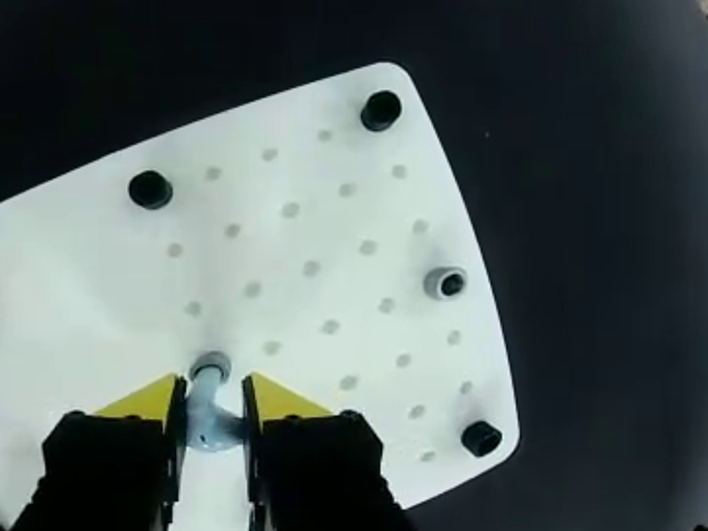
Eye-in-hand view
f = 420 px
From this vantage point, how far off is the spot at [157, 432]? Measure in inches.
Around 3.0 in.

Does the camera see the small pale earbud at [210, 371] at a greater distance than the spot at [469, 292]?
No

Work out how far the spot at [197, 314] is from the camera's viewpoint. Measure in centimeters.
About 12.4 cm.

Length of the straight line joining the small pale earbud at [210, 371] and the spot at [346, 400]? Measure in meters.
I'd say 0.047 m.

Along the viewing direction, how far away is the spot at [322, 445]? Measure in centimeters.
Its depth is about 8.1 cm.

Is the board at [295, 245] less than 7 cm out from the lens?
No

